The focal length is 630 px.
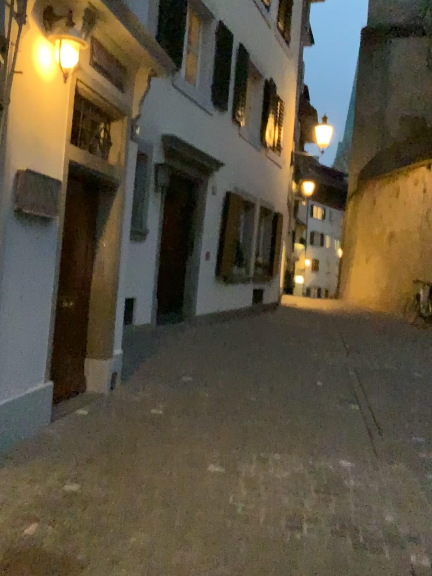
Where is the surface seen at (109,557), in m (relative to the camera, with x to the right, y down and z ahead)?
(-0.45, 1.15, 2.73)

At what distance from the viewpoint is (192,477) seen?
148 inches

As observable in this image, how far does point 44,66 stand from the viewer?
3924mm

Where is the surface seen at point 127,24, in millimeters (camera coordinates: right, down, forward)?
(-671, -1993, 4717)

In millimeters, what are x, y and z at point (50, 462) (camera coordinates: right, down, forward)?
(-970, 1023, 3734)

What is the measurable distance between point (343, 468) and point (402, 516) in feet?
2.29

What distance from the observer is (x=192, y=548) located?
9.45 ft

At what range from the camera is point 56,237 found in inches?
173

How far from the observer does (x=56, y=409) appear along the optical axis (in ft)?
15.7

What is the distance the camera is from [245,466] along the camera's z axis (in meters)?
4.05

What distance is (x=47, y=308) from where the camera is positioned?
176 inches

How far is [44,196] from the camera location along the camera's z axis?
410 cm

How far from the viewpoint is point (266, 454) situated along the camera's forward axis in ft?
14.2
